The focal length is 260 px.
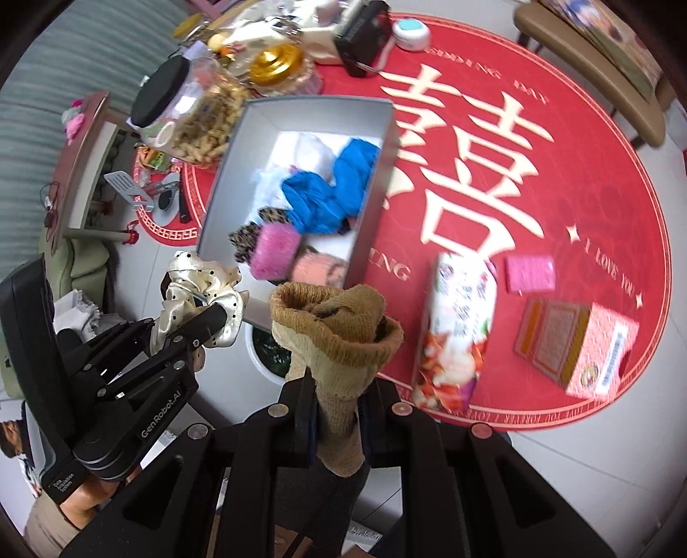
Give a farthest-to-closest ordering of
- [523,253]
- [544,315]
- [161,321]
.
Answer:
1. [523,253]
2. [544,315]
3. [161,321]

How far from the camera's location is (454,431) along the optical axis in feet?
0.22

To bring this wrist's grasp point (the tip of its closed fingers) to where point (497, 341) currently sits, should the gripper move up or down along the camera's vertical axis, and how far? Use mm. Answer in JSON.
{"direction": "down", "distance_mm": 25}

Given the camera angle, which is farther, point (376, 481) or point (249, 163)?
point (376, 481)

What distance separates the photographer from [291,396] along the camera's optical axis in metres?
0.09

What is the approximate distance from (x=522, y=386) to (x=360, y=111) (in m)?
0.41

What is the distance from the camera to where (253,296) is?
390 millimetres

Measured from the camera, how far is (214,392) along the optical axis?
1001mm

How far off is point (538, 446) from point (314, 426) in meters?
1.04

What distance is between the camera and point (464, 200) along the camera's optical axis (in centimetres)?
29.8

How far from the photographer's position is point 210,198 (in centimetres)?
29.6

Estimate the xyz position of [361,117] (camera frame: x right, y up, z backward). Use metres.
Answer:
(0.031, 0.220, -0.277)

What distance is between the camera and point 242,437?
62mm

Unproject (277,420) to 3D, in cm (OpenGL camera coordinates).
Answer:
(-1.8, -3.8, -7.1)

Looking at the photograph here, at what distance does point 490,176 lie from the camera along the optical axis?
28.3 cm

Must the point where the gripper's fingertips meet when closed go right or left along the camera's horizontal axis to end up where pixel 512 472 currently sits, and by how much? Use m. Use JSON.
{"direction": "right", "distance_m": 0.045}

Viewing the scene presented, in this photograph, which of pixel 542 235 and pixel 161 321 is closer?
pixel 161 321

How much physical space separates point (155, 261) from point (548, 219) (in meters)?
1.46

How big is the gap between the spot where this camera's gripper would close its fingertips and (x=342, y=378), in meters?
0.06

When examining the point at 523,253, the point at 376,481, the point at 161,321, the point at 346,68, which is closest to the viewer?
the point at 161,321

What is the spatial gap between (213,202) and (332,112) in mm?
193

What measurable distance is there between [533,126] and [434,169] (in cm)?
19.3

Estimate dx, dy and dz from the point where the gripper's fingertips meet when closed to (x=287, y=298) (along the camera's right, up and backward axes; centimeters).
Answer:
(-1.9, 3.5, 3.6)

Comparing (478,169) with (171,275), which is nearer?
(171,275)

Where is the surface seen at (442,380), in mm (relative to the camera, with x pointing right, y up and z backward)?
(101, -83, -229)

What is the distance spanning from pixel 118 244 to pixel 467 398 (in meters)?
1.83

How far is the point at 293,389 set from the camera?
0.292 feet
